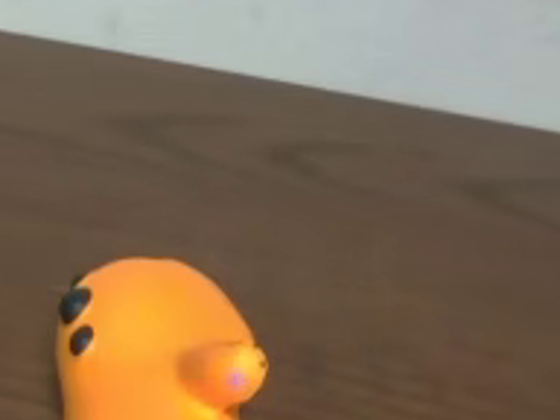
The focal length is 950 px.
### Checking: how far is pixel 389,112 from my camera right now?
0.616 m

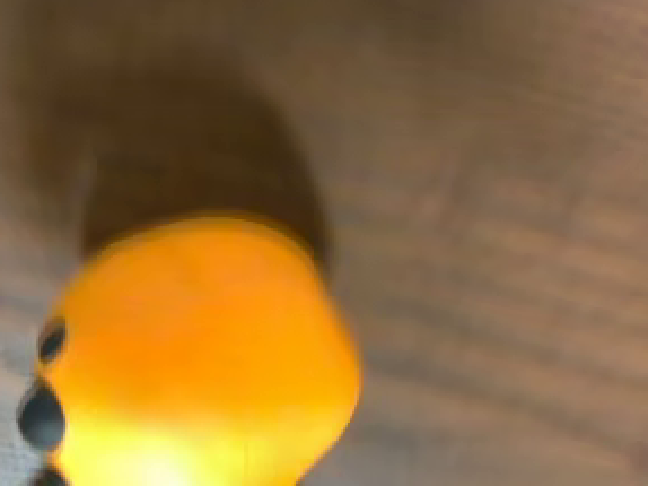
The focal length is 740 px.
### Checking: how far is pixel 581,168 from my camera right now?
0.205 m

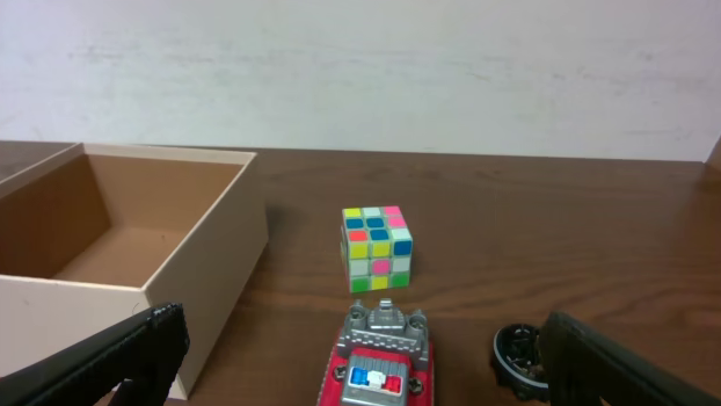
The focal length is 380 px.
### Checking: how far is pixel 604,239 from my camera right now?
0.423 m

